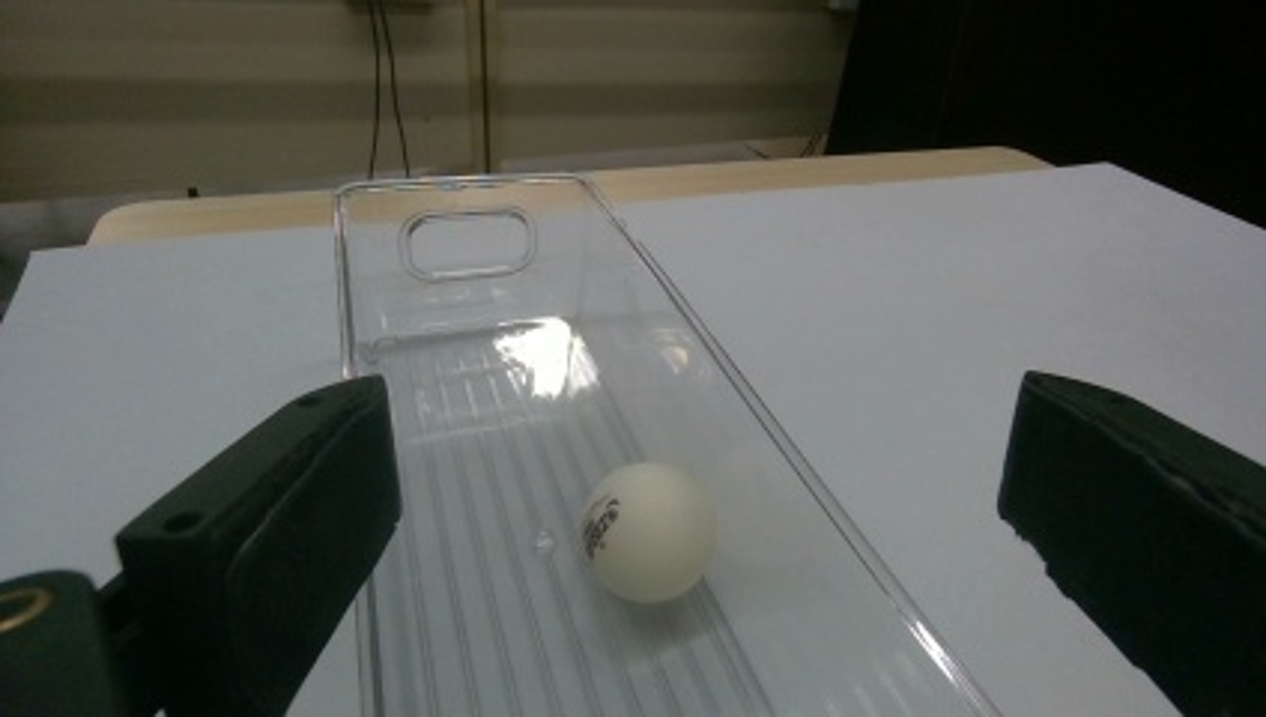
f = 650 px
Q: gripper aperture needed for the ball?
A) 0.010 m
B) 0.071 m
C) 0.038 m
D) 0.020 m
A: C
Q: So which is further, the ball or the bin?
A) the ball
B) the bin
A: B
